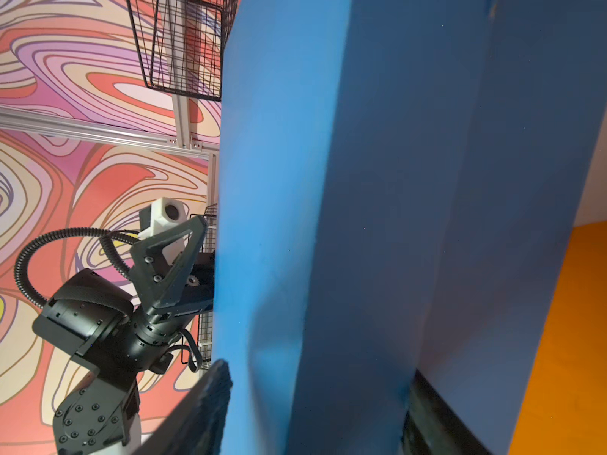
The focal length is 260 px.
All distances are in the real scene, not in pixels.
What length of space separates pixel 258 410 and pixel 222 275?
0.116 m

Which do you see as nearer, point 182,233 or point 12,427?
point 182,233

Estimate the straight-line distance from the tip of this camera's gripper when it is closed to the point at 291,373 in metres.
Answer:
0.026

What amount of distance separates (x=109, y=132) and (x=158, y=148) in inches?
4.90

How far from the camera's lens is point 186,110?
2.066 ft

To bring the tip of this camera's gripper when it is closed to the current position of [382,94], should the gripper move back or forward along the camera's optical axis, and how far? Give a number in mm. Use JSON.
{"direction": "back", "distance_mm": 41}

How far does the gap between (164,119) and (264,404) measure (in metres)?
0.791

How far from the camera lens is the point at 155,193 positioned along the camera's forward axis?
73.3 cm

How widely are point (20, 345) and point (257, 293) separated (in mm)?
779

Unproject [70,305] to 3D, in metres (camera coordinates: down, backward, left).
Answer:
(0.077, -0.280, 0.246)

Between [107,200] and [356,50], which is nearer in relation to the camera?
[356,50]

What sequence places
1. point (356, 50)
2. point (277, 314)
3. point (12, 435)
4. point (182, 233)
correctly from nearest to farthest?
1. point (356, 50)
2. point (277, 314)
3. point (182, 233)
4. point (12, 435)

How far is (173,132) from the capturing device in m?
0.753

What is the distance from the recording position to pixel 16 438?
21.68 inches

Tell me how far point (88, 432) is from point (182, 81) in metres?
0.523

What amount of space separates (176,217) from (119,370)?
0.571ft

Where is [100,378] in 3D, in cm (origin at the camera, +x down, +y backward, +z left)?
(14.9, -27.9, 21.4)

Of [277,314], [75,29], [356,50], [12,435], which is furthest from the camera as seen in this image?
[12,435]

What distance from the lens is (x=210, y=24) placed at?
46.1 centimetres

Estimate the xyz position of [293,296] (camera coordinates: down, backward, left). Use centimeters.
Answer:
(1.9, -7.6, 0.3)

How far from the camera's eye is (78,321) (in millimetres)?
281

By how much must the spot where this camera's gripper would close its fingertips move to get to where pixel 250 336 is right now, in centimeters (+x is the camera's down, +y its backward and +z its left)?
(-0.7, -1.6, 2.7)

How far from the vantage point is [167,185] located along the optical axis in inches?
29.44

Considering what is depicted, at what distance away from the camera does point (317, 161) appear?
0.201ft

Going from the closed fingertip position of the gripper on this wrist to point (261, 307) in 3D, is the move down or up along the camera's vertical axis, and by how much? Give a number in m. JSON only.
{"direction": "up", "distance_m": 0.021}

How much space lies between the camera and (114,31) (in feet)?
1.655

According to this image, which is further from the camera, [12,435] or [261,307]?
[12,435]
